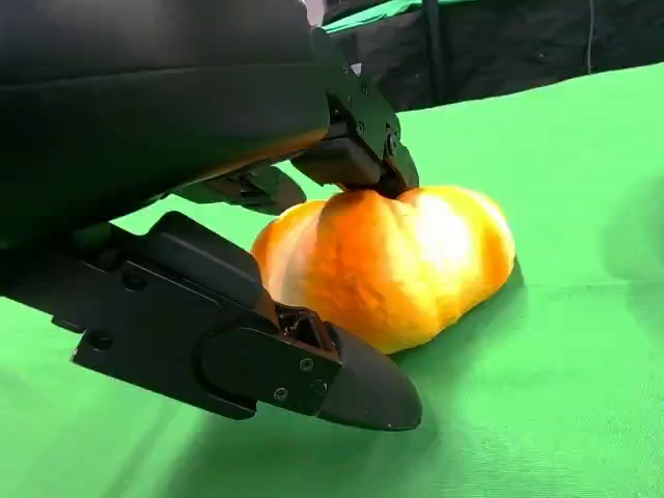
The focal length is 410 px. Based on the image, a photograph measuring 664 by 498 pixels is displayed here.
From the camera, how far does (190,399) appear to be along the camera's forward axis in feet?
0.267

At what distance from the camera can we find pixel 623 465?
9.5 cm

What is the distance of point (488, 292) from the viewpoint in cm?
13.9

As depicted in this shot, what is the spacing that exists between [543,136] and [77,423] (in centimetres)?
32.4

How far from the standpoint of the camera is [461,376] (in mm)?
131

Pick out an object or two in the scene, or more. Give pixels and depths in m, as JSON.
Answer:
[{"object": "loaf", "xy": [389, 265], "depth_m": 0.117}]

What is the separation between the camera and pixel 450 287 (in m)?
0.124

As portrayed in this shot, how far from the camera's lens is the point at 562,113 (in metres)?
0.325

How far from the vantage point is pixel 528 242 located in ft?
0.611

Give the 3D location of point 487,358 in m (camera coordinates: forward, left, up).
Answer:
(0.134, -0.049, -0.036)

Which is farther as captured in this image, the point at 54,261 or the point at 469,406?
the point at 469,406

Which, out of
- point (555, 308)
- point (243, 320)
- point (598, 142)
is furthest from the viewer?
point (598, 142)

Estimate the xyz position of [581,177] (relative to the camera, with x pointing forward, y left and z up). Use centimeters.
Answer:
(22.8, -13.7, 4.1)

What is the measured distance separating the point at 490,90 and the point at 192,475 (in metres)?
0.769

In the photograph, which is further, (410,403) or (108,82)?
(410,403)

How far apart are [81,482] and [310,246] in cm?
11.0

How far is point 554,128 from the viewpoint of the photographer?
0.303m

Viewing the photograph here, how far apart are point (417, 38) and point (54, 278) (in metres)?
0.768
